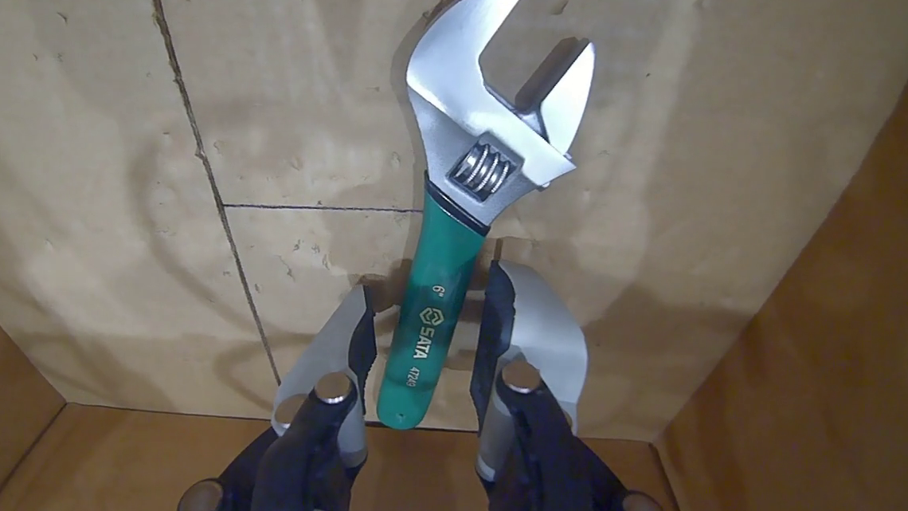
Query: For a two-finger grasp, how wide is the green handle?
Result: 1.8 cm
Query: The green handle is how far from the camera?
a) 53.9 cm b) 25.4 cm c) 12.0 cm
Result: c
